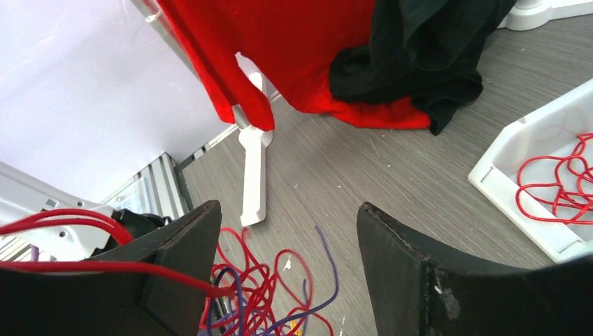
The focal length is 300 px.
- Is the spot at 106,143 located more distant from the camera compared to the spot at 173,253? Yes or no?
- yes
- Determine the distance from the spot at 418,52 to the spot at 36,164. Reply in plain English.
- Close to 686 mm.
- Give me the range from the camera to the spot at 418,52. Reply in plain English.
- The depth is 233 mm.
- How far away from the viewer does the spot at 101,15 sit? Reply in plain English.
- The depth is 486 mm.
